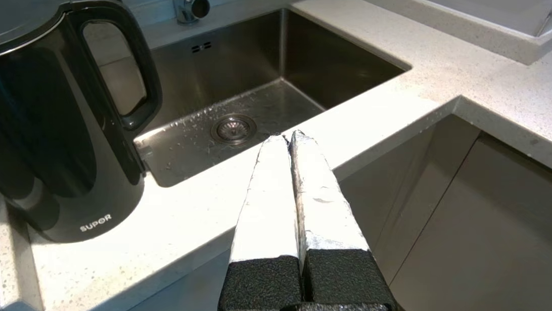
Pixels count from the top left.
Pixel column 169, row 207 — depth? Use cm. Round it.
39 cm
Quick one: depth of pixel column 485, row 75? Use cm. Round it.
59 cm
In this picture, how far from the camera is pixel column 315, row 91? Use cm. Round it.
89 cm
Report the depth value at pixel column 215, row 86. Use cm. Round it.
86 cm
